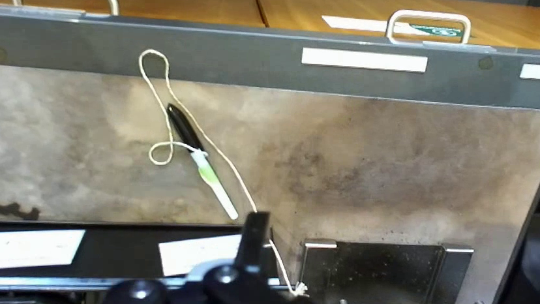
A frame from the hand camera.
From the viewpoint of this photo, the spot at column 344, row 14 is 724 millimetres away.
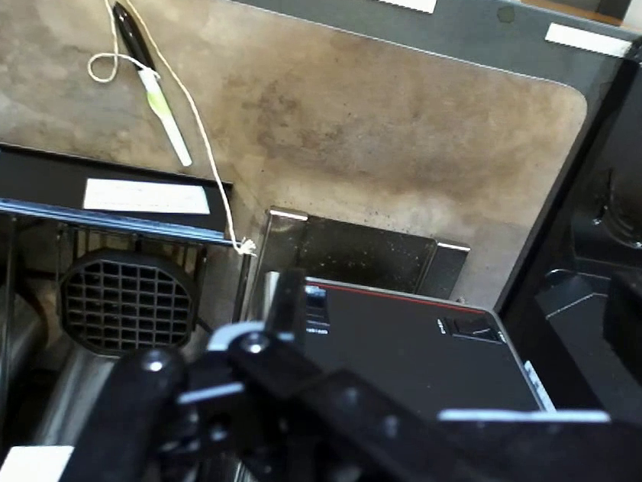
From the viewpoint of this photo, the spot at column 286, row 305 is 136 millimetres away.
